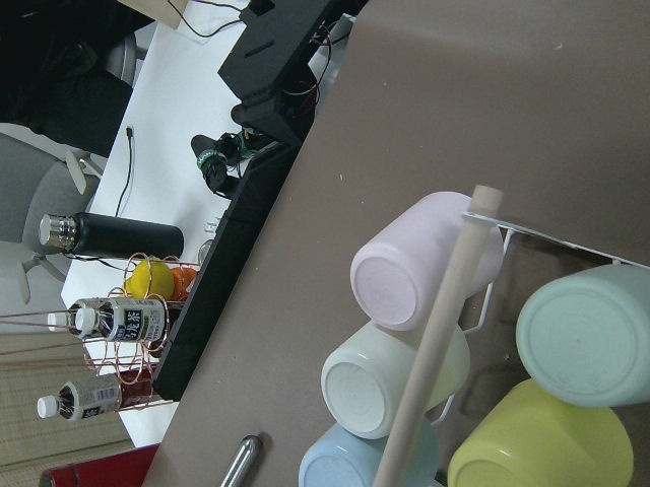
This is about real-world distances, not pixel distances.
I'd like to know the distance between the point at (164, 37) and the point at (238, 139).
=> 44.5 centimeters
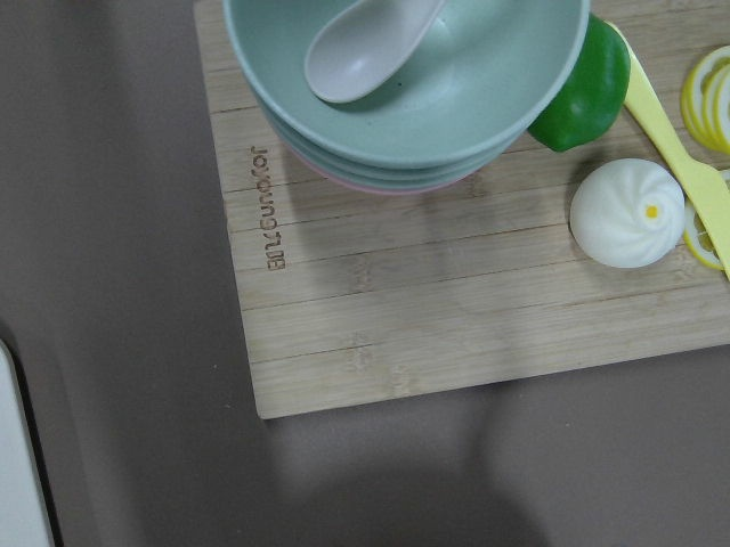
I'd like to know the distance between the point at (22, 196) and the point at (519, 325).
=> 29.8 centimeters
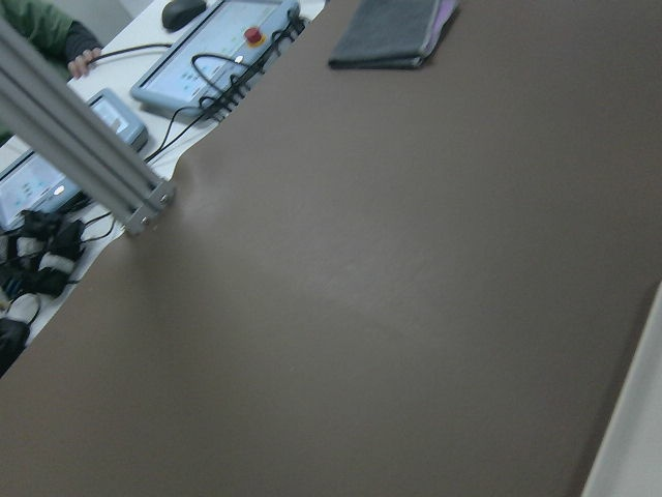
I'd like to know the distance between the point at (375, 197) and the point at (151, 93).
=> 56.9 centimeters
